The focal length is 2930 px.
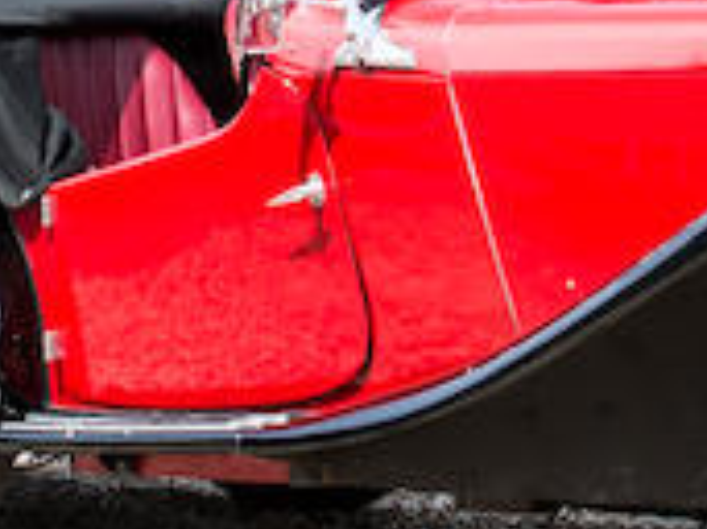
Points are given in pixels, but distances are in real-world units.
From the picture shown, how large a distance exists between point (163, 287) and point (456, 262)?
0.66 metres

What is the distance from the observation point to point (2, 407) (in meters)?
5.64

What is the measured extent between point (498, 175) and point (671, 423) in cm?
55

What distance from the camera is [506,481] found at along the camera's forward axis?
5.03m

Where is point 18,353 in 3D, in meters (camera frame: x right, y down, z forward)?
(-0.64, 0.17, 5.75)

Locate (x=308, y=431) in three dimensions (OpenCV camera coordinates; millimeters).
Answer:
(-79, 295, 5196)

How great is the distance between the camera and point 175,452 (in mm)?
5428

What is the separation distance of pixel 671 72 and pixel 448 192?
50 cm

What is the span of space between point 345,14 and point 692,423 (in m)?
1.03

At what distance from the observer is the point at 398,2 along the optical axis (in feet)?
17.5

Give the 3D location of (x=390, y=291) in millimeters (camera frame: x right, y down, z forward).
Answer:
(67, 48, 5234)

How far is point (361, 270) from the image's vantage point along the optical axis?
5.26 metres

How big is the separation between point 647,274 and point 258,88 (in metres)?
0.99

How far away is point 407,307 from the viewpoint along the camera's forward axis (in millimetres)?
5224

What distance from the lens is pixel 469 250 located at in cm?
512

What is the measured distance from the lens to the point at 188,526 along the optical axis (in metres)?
6.35

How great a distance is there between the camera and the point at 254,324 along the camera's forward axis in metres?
5.43
